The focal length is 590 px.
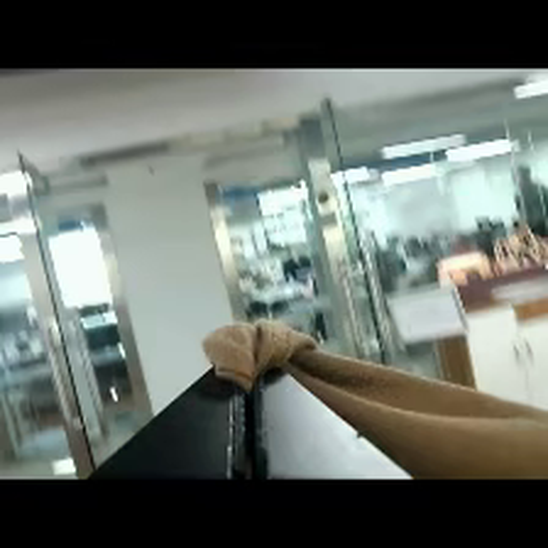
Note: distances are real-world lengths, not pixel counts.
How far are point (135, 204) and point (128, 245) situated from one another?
0.149 metres

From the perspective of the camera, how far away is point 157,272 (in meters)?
2.075

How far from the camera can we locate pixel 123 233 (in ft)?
6.745

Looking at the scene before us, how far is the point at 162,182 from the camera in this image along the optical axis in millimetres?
2079

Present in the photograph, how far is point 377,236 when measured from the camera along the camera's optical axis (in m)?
2.315

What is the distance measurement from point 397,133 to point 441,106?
0.201 meters

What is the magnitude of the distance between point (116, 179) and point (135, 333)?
54.3cm

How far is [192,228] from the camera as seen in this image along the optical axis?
6.889 feet

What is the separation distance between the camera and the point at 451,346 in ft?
6.903

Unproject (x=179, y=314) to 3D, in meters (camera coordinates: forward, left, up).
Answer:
(2.088, 0.267, -0.109)

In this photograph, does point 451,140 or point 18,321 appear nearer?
point 18,321

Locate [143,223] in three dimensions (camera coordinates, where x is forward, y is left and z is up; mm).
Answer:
(2068, 394, 210)

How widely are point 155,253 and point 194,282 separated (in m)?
0.172

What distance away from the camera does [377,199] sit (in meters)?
2.325

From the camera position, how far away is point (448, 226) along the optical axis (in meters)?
2.337

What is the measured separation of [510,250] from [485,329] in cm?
39.2

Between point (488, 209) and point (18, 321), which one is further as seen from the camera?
point (488, 209)

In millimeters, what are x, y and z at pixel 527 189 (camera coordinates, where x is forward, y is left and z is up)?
(2321, -1075, 372)

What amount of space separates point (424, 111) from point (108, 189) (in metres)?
1.263

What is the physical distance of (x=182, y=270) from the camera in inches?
82.35
